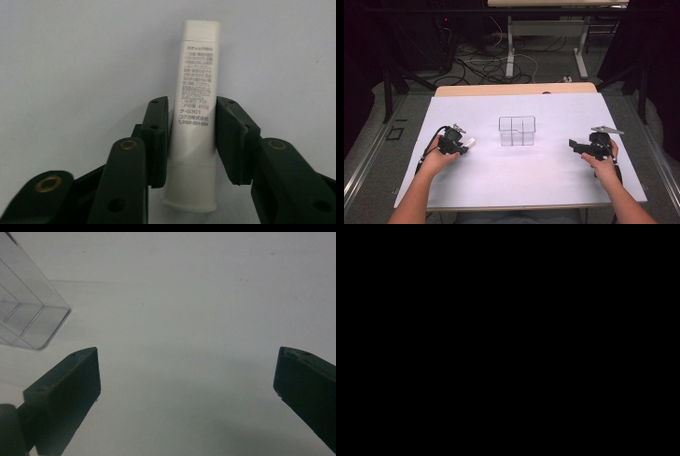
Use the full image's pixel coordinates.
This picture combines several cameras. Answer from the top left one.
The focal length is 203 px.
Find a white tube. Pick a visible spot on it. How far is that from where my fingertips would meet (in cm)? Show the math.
Where the fingertips would meet: pixel (196, 115), depth ≈ 11.2 cm
White tube: pixel (195, 93), depth ≈ 8.8 cm
Forward = object depth − fingertip depth = 8.8 − 11.2 = -2.4 cm
Right of the fingertips ≈ -0.2 cm
Down from the fingertips ≈ -1.0 cm
Total distance = √(forward² + right² + down²) = √((-2.4)² + (-0.2)² + (-1.0)²) = 2.6 cm
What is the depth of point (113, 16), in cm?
12.4
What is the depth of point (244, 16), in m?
0.120
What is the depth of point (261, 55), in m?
0.116
